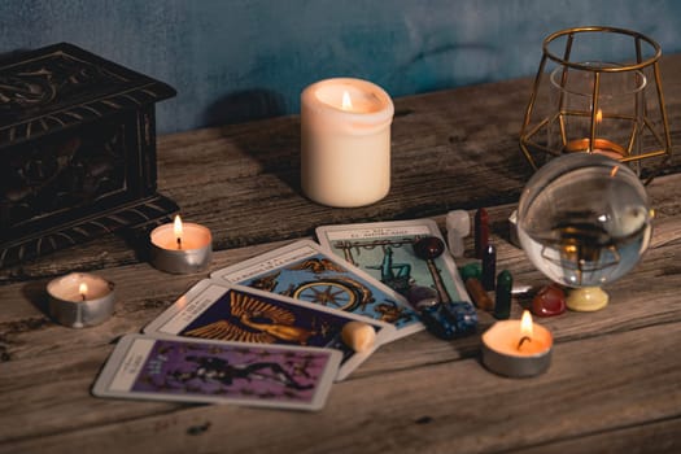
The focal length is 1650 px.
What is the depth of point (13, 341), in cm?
89.0
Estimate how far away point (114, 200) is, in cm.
97.2
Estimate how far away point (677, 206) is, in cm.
103.4
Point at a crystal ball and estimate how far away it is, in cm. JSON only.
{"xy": [584, 219], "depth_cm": 87.7}
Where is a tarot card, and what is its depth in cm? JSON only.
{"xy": [263, 322], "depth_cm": 90.6}
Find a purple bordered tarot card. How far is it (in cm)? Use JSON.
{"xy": [217, 371], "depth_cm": 86.2}
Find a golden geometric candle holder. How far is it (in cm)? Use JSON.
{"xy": [597, 99], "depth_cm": 101.5}
